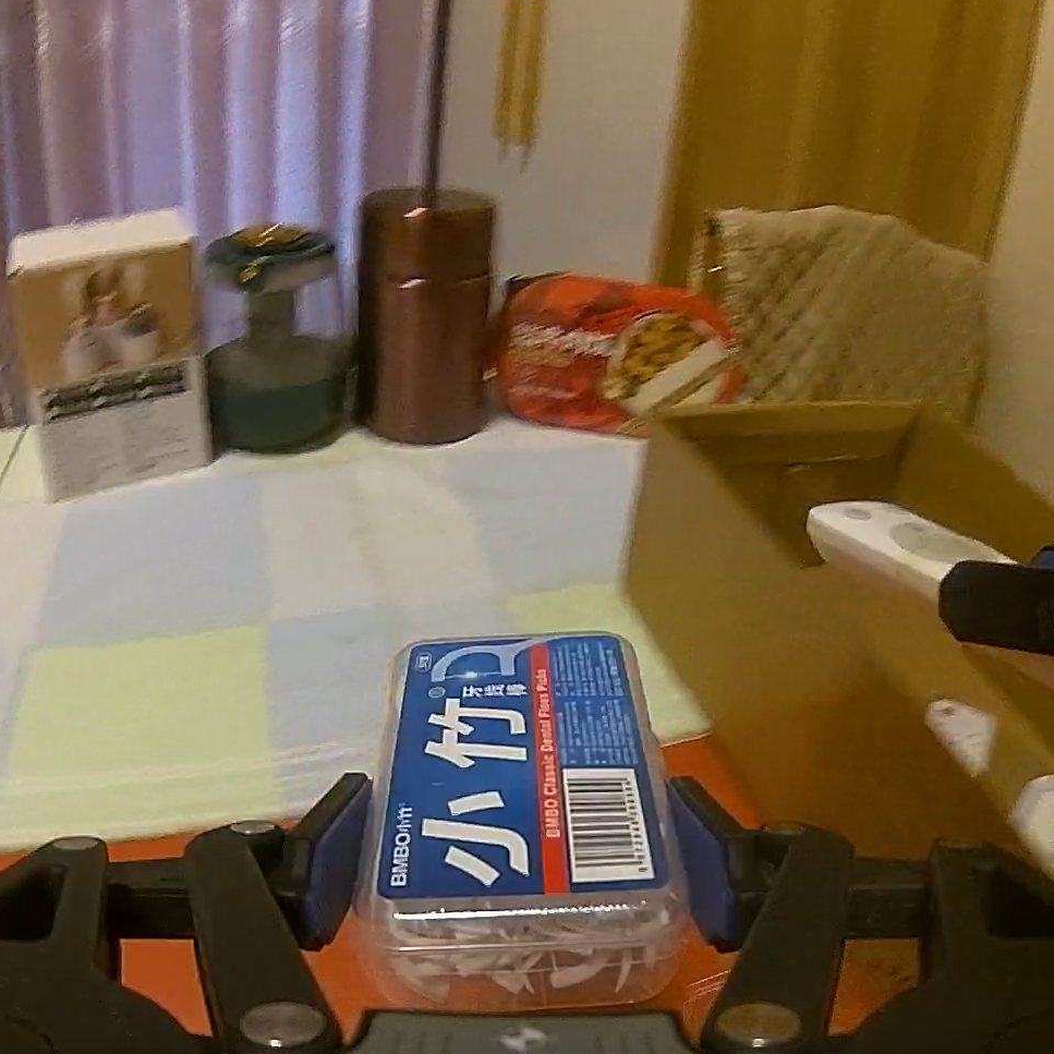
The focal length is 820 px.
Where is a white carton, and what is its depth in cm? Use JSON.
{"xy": [119, 348], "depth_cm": 49.5}
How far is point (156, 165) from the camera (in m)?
1.155
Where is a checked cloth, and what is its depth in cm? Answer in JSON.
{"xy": [162, 642], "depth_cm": 43.6}
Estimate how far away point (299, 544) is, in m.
0.523
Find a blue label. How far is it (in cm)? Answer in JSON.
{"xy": [528, 774], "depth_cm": 14.1}
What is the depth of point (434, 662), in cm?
17.0
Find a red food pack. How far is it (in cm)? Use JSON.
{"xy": [620, 353], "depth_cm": 65.0}
